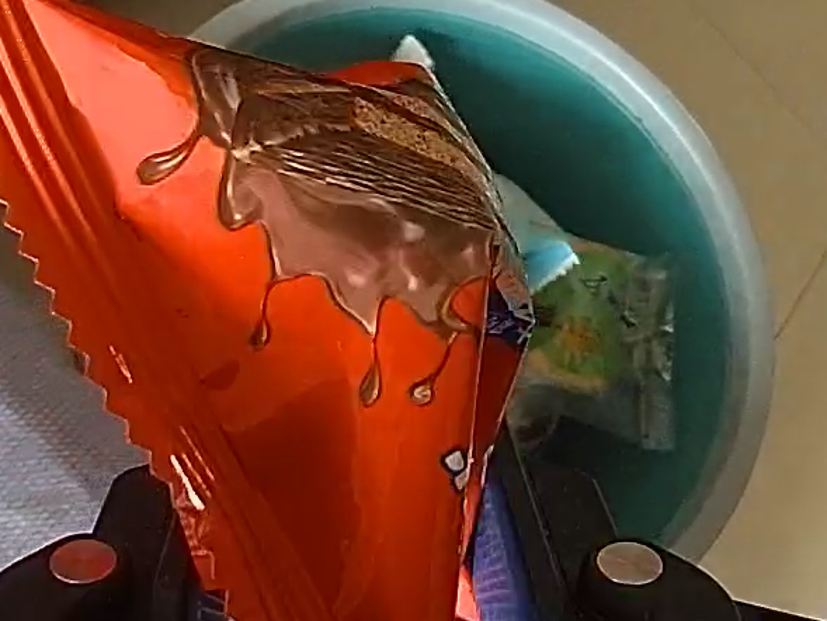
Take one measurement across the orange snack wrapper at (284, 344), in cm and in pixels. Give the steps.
Physical span: about 4.1 cm
Edges: (126, 432), (504, 224)
Span in the image = sqrt((504 - 126)^2 + (432 - 224)^2) = 431 px
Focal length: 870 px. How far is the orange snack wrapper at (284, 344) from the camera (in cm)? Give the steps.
Distance = focal length * physical span / span in the image = 870 * 4.1 / 431 = 8.3 cm
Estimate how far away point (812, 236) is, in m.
0.854
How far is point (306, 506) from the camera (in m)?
0.078
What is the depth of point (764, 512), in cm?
70.3
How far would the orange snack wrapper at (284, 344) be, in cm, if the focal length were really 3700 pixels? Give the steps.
Distance = focal length * physical span / span in the image = 3700 * 4.1 / 431 = 35.2 cm
